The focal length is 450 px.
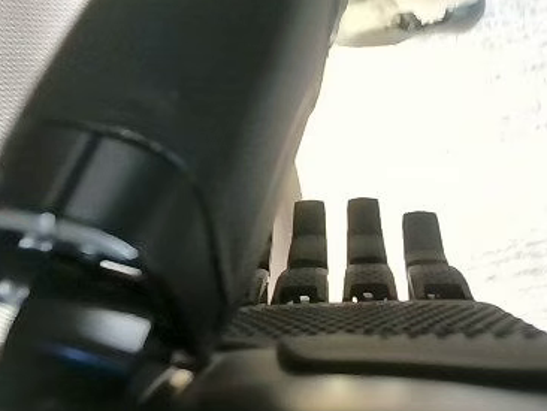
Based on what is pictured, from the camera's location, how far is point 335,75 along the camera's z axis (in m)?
0.616

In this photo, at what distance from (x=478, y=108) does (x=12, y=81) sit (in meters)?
0.517

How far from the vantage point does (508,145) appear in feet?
1.899

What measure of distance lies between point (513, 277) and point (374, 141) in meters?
0.279

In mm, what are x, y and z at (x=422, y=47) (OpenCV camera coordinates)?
(193, -207, 571)

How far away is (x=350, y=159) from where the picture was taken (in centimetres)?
65.0

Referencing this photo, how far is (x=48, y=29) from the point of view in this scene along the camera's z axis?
337 millimetres

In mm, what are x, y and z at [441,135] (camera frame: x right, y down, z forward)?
(229, -96, 600)

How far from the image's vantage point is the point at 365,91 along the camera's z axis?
614 mm

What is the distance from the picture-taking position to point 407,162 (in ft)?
2.054

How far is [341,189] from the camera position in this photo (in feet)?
2.189

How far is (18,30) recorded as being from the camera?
326mm

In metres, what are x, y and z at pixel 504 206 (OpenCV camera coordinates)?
(0.318, 0.002, 0.605)

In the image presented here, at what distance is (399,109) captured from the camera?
0.606 meters

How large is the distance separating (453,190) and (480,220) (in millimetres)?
57
